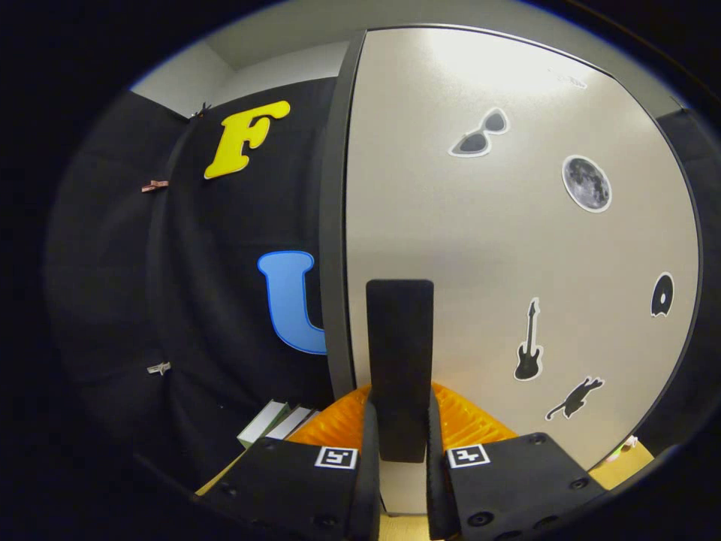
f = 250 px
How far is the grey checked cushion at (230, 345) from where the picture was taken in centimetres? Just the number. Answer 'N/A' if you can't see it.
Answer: N/A
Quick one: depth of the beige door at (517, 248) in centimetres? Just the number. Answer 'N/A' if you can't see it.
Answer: 12.0
